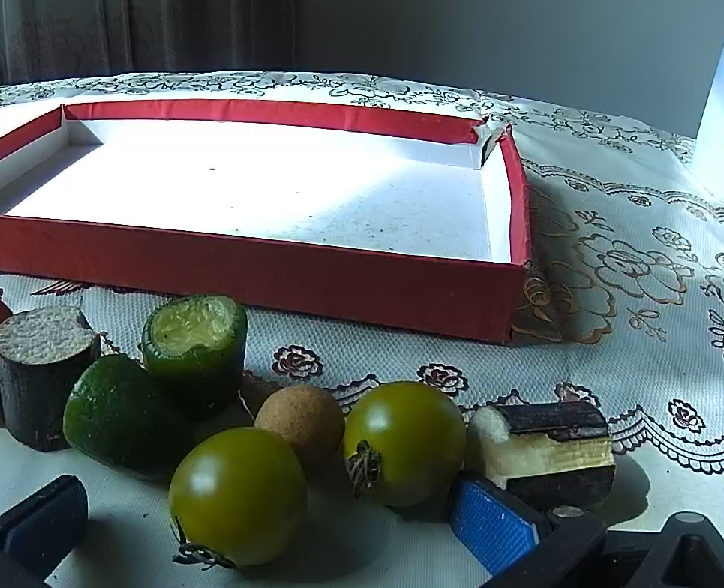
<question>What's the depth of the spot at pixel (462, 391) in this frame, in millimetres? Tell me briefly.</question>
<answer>The spot at pixel (462, 391) is at a depth of 192 mm.</answer>
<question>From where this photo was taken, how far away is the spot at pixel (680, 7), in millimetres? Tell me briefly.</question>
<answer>The spot at pixel (680, 7) appears at a camera distance of 875 mm.</answer>
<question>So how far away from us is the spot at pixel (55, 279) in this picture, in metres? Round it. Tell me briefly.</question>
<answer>The distance between the lens and the spot at pixel (55, 279) is 0.23 m.</answer>
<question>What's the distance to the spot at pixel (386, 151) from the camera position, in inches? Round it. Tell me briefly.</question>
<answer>The estimated depth of the spot at pixel (386, 151) from the camera is 14 in.</answer>
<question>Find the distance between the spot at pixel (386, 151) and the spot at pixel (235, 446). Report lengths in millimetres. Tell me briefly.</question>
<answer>distance from the spot at pixel (386, 151) to the spot at pixel (235, 446) is roughly 273 mm</answer>
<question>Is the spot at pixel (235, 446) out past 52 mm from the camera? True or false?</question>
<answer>true</answer>
